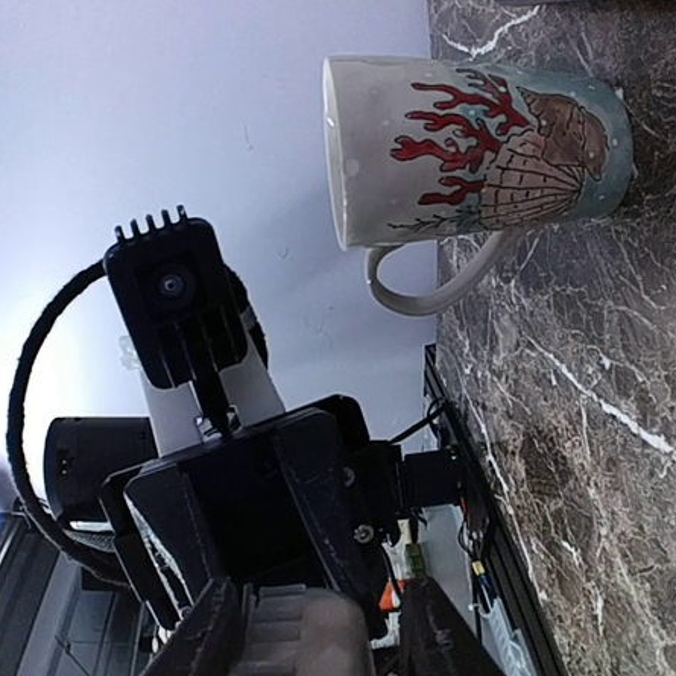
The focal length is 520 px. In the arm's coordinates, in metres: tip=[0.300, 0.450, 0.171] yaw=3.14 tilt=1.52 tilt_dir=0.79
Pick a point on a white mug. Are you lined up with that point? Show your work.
White mug: at (480, 152)
Where the gripper would land if it went straight down: (321, 600)
Gap right in the image ≈ -0.147 m (as if seen from straight overhead; perspective puts the point's pixel right of the landing spot)
Gap up in the image ≈ -0.054 m (as if seen from straight overhead; perspective puts the point's pixel above the landing spot)
Image right, in the arm's axes = (cos(yaw), sin(yaw)) = (cos(3.14), sin(3.14)) = (-1.000, 0.002)
Image up, in the arm's axes = (-sin(yaw), cos(yaw)) = (-0.002, -1.000)
Move = gap right · image right + gap up · image up = -0.147 · (-1.000, 0.002) + (-0.054) · (-0.002, -1.000) = (0.147, 0.054) m
New position = tip + move = (0.300, 0.450) + (0.147, 0.054) = (0.447, 0.504) m
Length of the move = √(0.147² + 0.054²) = 0.157 m
Lined up (within 0.02 m)? 0.157 ≥ 0.02, so no
